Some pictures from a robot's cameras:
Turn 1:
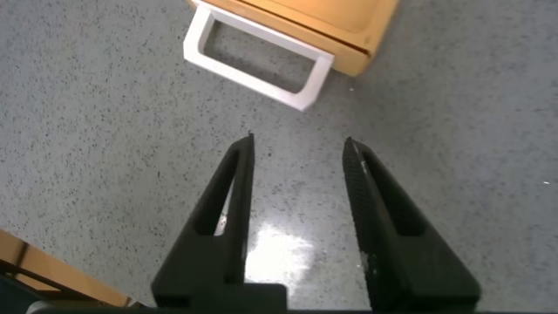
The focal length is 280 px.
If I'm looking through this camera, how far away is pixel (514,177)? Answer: It's roughly 29.0 centimeters from the lens.
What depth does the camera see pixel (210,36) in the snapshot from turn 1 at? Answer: Around 32.6 centimeters.
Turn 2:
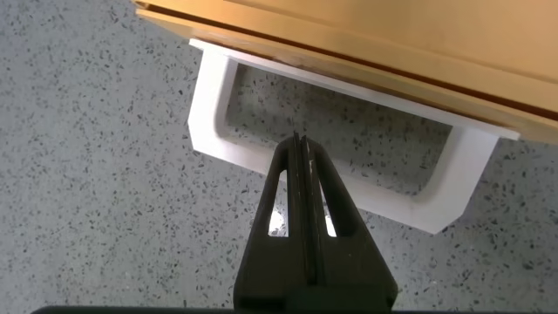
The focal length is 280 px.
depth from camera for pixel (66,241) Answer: 23.9 centimeters, roughly.
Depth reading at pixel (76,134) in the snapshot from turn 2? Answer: Looks like 22.1 centimeters.
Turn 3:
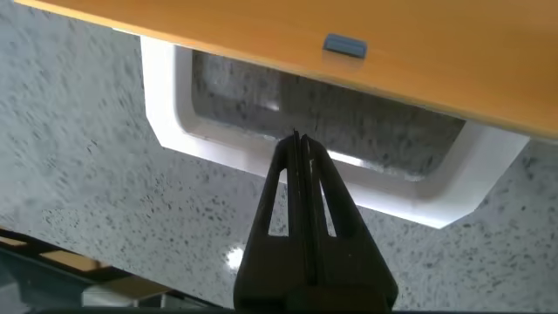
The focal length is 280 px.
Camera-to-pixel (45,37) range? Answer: Somewhere near 15.7 centimeters.
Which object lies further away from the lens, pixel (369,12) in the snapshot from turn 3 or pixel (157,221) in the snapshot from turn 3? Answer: Pixel (157,221) in the snapshot from turn 3 lies farther out.
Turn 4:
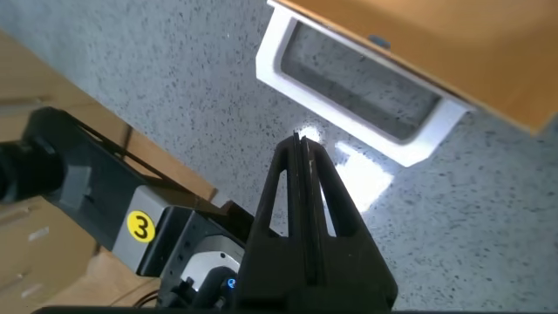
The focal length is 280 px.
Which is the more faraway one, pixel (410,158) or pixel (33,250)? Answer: The farther one is pixel (33,250).
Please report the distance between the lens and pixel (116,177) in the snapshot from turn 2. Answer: Close to 21.9 centimeters.
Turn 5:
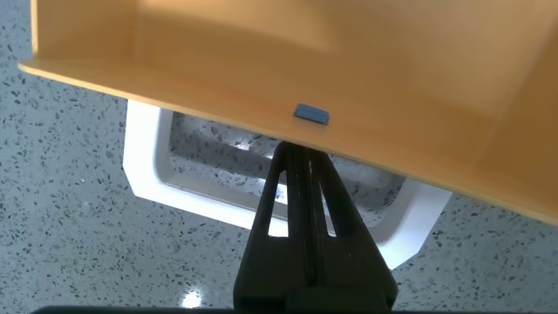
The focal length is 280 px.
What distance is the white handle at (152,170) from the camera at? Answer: The white handle at (152,170) sits about 14.4 centimeters away.
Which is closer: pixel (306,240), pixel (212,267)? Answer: The nearer one is pixel (306,240).
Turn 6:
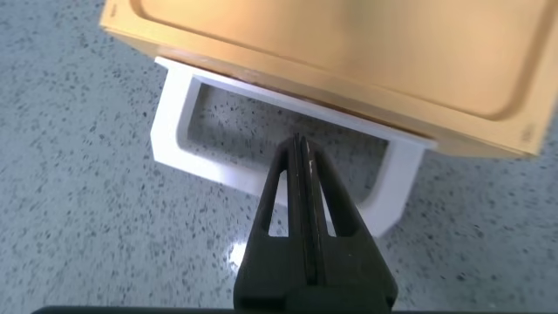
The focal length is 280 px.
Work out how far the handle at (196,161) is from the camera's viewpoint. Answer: Somewhere near 16.1 centimeters.
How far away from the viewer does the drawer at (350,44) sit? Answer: It's roughly 11.6 centimeters from the lens.
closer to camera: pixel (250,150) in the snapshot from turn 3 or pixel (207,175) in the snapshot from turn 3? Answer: Pixel (250,150) in the snapshot from turn 3 is closest.
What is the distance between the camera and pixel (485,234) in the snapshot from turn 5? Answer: Depth: 17.1 centimeters.
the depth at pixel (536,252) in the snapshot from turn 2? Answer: I'd estimate 16.6 centimeters.
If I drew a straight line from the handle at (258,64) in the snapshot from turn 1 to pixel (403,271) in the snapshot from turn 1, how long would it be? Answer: They're about 28.5 centimeters apart.
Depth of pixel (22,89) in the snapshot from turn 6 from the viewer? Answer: 21.8 centimeters, roughly.
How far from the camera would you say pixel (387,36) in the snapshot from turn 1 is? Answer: 30.3 centimeters.
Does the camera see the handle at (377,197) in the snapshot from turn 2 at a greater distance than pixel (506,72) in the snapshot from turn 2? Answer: yep
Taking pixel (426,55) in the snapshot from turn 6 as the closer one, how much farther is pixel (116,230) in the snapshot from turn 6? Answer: I'd say 9.8 centimeters.
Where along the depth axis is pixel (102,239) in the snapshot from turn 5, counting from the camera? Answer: Its depth is about 19.7 centimeters.
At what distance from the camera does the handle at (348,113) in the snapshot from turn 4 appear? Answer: 22.1 centimeters or so.
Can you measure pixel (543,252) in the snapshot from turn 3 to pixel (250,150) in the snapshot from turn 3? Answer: My estimate is 16.6 centimeters.
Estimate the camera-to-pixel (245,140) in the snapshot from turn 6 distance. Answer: Somewhere near 19.9 centimeters.
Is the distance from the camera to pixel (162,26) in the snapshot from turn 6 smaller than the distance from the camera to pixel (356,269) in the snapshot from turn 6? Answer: nope
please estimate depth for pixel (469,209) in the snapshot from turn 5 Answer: Pixel (469,209) in the snapshot from turn 5 sits about 16.7 centimeters away.
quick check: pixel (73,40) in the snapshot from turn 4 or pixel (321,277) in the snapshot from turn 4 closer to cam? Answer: Pixel (321,277) in the snapshot from turn 4, I think.
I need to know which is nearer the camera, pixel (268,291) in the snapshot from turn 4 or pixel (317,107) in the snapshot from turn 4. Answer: Pixel (268,291) in the snapshot from turn 4 is the nearer one.
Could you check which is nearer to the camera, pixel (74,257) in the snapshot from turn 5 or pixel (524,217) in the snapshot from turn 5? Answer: Pixel (524,217) in the snapshot from turn 5 is closest.
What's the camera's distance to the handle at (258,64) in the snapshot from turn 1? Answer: The handle at (258,64) in the snapshot from turn 1 sits about 32.0 centimeters away.
